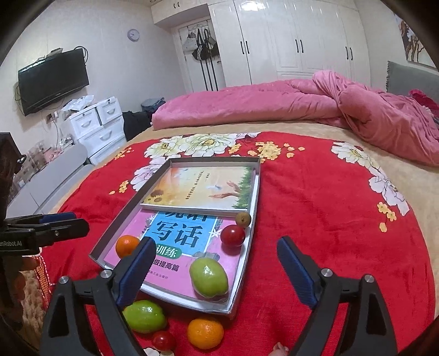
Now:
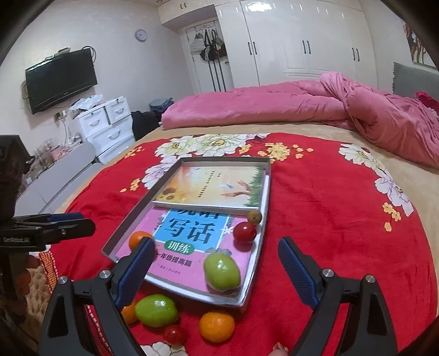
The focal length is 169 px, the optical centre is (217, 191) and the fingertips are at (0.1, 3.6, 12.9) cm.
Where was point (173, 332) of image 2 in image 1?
[162, 339]
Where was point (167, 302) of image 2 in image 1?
[154, 308]
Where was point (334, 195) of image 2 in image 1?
[327, 194]
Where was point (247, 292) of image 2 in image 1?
[235, 299]
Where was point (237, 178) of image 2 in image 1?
[226, 179]
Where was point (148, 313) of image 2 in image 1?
[135, 319]
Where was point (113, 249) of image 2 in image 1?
[101, 254]
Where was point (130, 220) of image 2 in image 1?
[118, 223]
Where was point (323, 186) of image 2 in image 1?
[315, 186]
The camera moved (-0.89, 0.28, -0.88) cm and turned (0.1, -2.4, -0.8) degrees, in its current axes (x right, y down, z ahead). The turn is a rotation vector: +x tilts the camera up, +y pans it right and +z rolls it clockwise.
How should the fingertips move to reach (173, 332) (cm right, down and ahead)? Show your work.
Same point in image 1: (162, 339)
Lens distortion: too large to triangulate
Depth ≈ 13.1 cm
Right of the camera ≈ -4.8 cm
Down from the camera ≈ 15.5 cm
Offset = (right, down, depth) - fingertips = (-4.8, 15.5, 13.1) - (0.1, 3.6, 12.9) = (-4.9, 11.9, 0.2) cm
Would closing now pinch that exact spot? no
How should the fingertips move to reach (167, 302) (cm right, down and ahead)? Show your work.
Same point in image 1: (154, 308)
Lens distortion: too large to triangulate
Depth ≈ 15.4 cm
Right of the camera ≈ -5.7 cm
Down from the camera ≈ 12.5 cm
Offset = (right, down, depth) - fingertips = (-5.7, 12.5, 15.4) - (0.1, 3.6, 12.9) = (-5.8, 8.9, 2.5) cm
Would closing now pinch that exact spot? no
